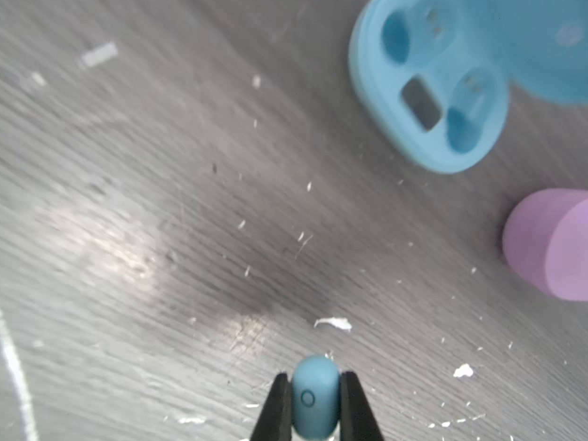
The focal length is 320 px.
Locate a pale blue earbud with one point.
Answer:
(315, 398)

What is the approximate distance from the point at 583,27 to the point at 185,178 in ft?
0.37

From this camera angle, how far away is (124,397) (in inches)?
4.53

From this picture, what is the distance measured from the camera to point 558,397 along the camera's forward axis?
6.65 inches

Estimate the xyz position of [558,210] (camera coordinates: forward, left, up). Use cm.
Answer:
(11.1, -10.0, 0.4)

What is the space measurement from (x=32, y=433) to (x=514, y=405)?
0.21 m

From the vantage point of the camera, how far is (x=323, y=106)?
0.10 m

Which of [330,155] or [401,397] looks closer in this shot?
[330,155]

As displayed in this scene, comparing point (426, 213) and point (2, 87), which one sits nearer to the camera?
point (2, 87)

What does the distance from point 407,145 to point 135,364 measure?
4.40 inches

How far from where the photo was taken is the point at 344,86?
0.10 metres

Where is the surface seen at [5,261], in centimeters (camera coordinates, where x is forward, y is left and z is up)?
(9.6, 8.1, -1.1)

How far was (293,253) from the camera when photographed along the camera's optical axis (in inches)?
4.47

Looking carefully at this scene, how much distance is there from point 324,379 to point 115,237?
73mm

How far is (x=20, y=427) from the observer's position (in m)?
0.11

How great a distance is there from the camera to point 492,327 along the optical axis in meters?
0.14

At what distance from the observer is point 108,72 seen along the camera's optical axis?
0.09m

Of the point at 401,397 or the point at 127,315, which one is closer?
the point at 127,315
